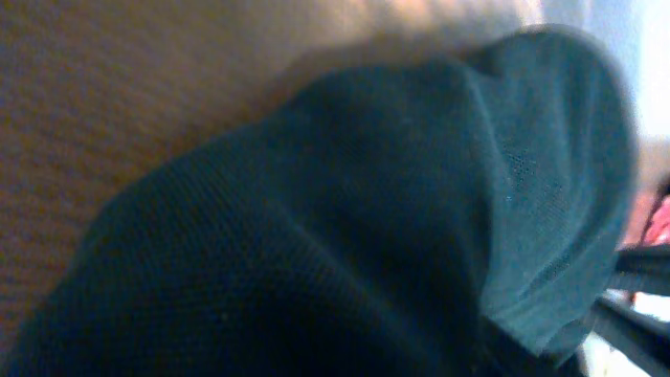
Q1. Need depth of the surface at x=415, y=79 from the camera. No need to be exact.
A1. The surface at x=415, y=79 is at a depth of 11cm.

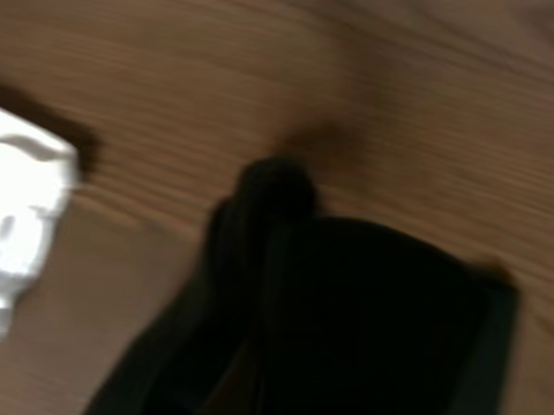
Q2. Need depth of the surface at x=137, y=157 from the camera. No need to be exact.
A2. The surface at x=137, y=157 is at a depth of 30cm.

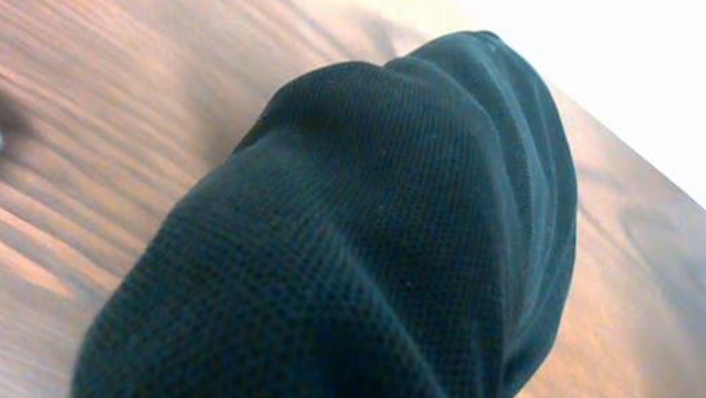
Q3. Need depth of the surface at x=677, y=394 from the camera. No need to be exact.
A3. The surface at x=677, y=394 is at a depth of 36cm.

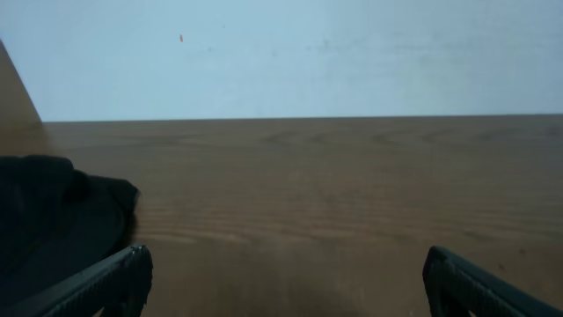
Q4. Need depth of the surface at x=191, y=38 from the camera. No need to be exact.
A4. The surface at x=191, y=38 is at a depth of 54cm.

